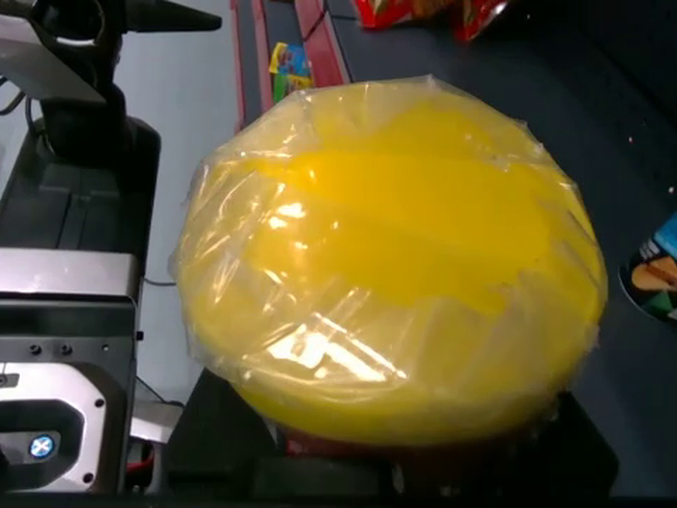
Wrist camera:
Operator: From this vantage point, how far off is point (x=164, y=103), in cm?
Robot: It's 165.5 centimetres away.
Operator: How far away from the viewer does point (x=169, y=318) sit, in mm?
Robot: Point (x=169, y=318) sits about 1207 millimetres away.
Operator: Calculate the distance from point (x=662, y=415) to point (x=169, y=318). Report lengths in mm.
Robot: My estimate is 1121 millimetres.
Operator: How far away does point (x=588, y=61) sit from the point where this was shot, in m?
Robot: It's about 0.536 metres away.
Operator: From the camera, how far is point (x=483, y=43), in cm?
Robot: 58.4 centimetres from the camera.
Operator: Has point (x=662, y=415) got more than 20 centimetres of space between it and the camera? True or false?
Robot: True.
